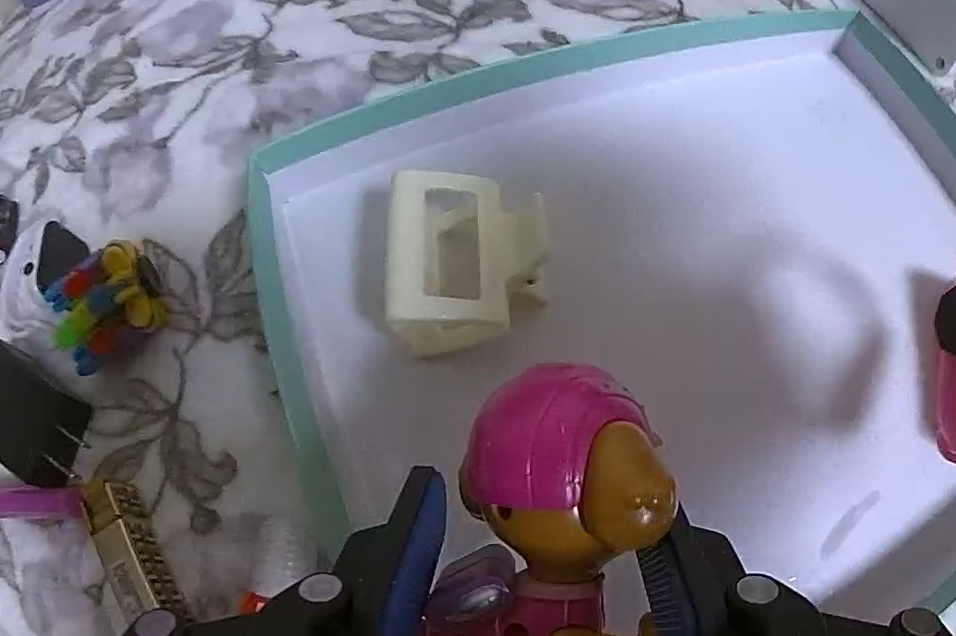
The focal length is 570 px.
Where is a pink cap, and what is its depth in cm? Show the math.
Location: (533, 429)
Edges: (470, 498), (618, 384)
Size in pixels = √((618 − 470)² + (498 − 384)²) = 187 px
True size ≈ 3.4 cm
Distance = focal length × true size ÷ size in pixels = 570 × 3.4 ÷ 187 = 10.4 cm
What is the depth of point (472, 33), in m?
0.235
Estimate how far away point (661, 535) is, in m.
0.091
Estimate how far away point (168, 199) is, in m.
0.201
